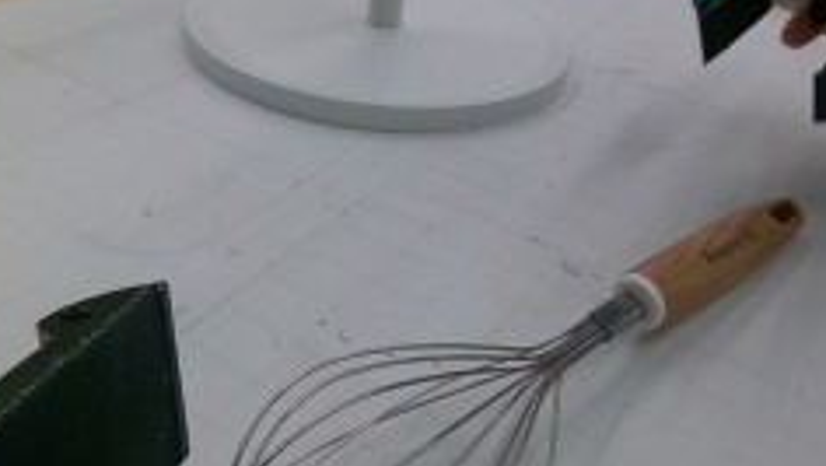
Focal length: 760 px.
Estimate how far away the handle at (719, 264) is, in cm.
27.7
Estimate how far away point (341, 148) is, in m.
0.330
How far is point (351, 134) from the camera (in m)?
0.342
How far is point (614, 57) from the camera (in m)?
0.460
